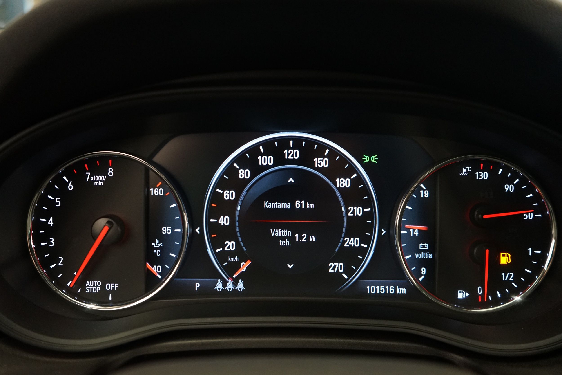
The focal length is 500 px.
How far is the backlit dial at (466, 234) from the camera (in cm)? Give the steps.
Endpoints: (394, 234), (556, 234)
Real span ~ 9.9 cm
Apparent span = 556 - 394 = 162 px
Depth = focal length * real span / apparent span = 500 * 9.9 / 162 = 30.6 cm
